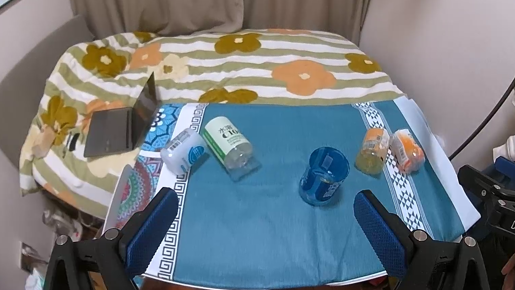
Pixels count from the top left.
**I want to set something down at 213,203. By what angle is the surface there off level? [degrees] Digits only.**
0

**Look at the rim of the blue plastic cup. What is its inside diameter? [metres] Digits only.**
0.06

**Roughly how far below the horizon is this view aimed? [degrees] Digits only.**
51

